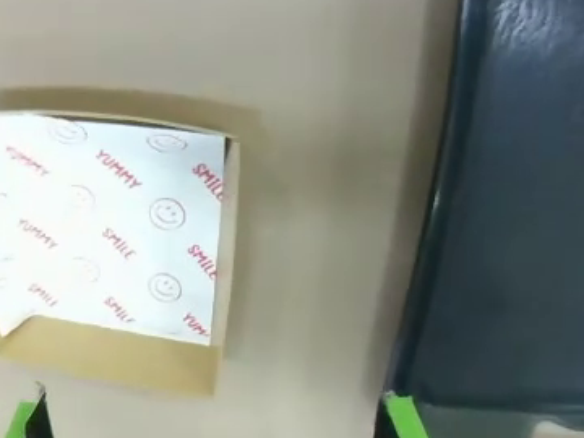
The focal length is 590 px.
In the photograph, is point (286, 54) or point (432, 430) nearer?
point (286, 54)

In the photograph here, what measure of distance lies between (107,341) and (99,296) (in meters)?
0.027

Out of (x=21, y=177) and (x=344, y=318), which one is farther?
(x=344, y=318)

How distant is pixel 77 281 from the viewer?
29.9 cm

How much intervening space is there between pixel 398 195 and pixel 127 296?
0.150m

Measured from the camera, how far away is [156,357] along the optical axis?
306 millimetres

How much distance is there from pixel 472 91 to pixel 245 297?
151 mm

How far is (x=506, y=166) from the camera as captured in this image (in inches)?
9.93

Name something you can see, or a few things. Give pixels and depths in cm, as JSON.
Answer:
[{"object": "empty box", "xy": [109, 239], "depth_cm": 28.6}]

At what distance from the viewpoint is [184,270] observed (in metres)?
0.292

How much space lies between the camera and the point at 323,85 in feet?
0.813

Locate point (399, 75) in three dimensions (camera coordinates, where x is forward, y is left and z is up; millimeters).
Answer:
(244, -47, 61)

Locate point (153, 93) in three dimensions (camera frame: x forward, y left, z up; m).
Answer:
(0.253, 0.061, 0.057)

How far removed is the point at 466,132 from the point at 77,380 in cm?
26.2

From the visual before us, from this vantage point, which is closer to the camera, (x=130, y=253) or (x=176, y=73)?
(x=176, y=73)

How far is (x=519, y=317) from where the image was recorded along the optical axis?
28.7 cm

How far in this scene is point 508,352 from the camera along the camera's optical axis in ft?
0.978

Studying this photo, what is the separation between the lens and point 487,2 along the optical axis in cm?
22.2
